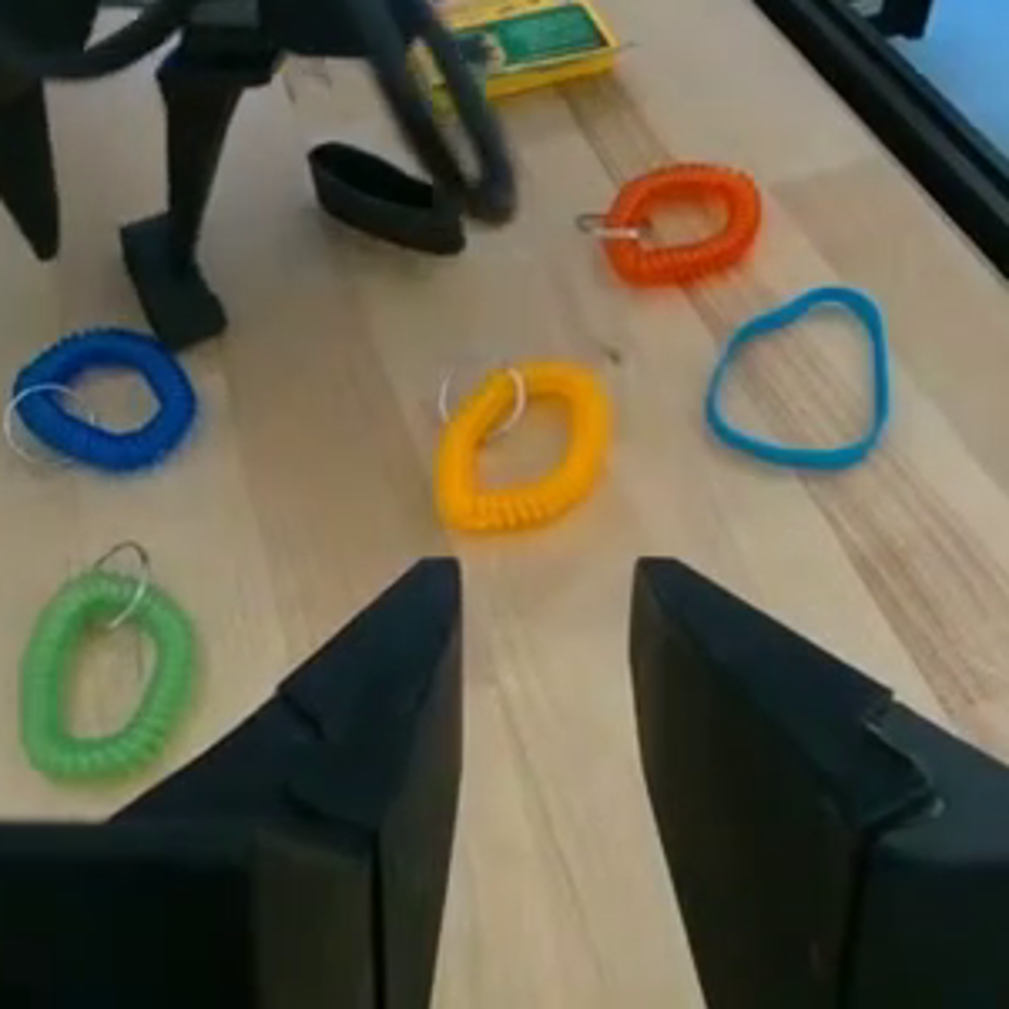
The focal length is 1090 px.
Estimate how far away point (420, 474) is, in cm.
29.9
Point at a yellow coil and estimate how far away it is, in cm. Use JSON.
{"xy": [554, 380], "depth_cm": 30.8}
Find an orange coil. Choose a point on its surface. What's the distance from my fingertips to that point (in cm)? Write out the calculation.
Where the fingertips would meet: at (542, 609), depth ~ 11.0 cm
Orange coil: at (651, 263), depth ~ 33.4 cm
Forward = object depth - fingertip depth = 33.4 - 11.0 = 22.4 cm
Right of the fingertips ~ 5.4 cm
Down from the fingertips ~ -6.7 cm
Total distance = sqrt(forward**2 + right**2 + down**2) = sqrt(22.4**2 + 5.4**2 + (-6.7)**2) = 24.0 cm
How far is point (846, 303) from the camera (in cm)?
32.3
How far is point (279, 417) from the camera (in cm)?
31.6
